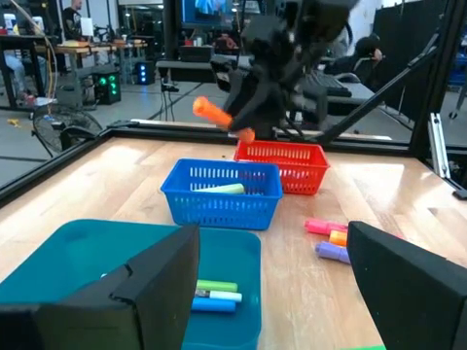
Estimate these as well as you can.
Turning the picture a quarter turn counterclockwise, is the neon-pink plastic marker at (318, 227) then below or above the blue marker at (203, 304)?
Above.

Would a leftward swipe starting at the orange marker at (207, 111), as seen by the camera, head toward the neon-pink plastic marker at (318, 227)?
No.

If the neon-pink plastic marker at (318, 227) were picked up and set down right beside the blue marker at (203, 304), would it have moved mostly toward the camera or away from the camera?
Toward the camera.

If the picture were mirrored top-to-bottom, would the blue marker at (203, 304) then sit nearer the top edge than the orange marker at (207, 111)?
Yes.

Rebuilding this photo as paper cutout layers, should the blue marker at (203, 304) be placed in front of the neon-pink plastic marker at (318, 227)?
Yes.

If a scanner read this picture from top to bottom, which of the orange marker at (207, 111) or the blue marker at (203, 304) would get scanned last?
The blue marker.

